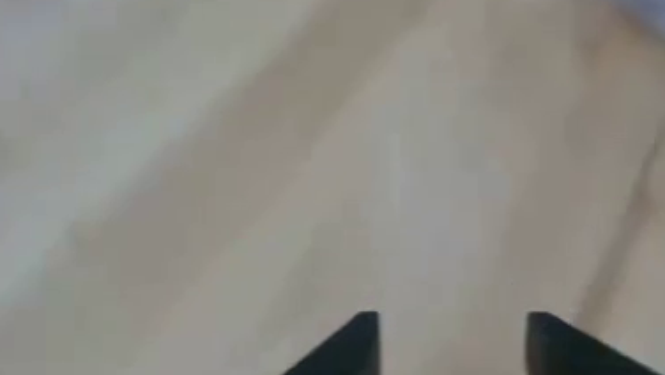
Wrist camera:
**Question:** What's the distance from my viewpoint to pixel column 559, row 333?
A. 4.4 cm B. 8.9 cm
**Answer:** B

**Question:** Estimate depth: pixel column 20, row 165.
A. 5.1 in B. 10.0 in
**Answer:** B

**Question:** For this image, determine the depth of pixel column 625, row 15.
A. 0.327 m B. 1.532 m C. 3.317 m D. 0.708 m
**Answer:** A

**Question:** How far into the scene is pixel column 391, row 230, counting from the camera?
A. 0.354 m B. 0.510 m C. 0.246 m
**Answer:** C

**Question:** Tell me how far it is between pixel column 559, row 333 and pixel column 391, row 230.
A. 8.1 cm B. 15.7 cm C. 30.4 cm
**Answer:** B

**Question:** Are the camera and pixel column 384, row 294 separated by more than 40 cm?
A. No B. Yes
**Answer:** A

